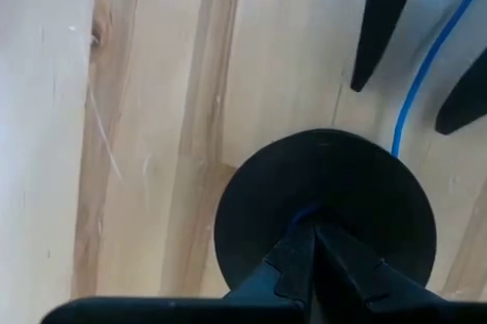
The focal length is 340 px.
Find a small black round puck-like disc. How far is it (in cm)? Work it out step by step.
Pixel: (322, 169)
Edge pixels: (218, 210), (429, 206)
Apparent span = sqrt((429 - 218)^2 + (210 - 206)^2) = 211 px
Physical span: about 7.4 cm
Distance = focal length * physical span / apparent span = 340 * 7.4 / 211 = 11.9 cm
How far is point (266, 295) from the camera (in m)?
0.06
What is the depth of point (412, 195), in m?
0.11
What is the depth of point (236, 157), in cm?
13.1
